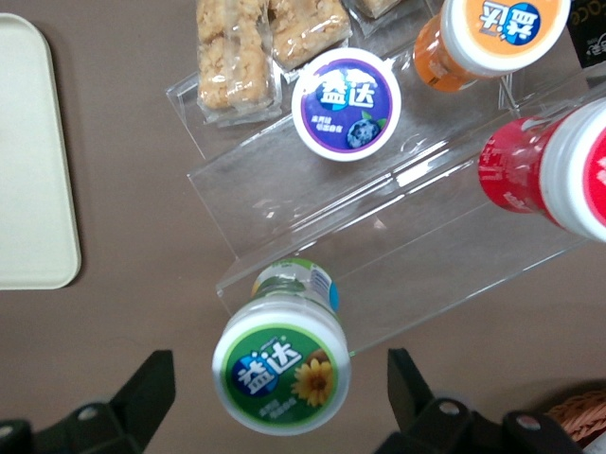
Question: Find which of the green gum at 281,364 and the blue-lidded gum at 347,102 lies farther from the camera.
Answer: the blue-lidded gum

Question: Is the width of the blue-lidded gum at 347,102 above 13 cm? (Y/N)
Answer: N

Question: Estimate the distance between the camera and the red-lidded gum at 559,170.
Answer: 12.8 cm

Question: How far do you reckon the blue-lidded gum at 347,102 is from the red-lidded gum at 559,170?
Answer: 9.6 cm

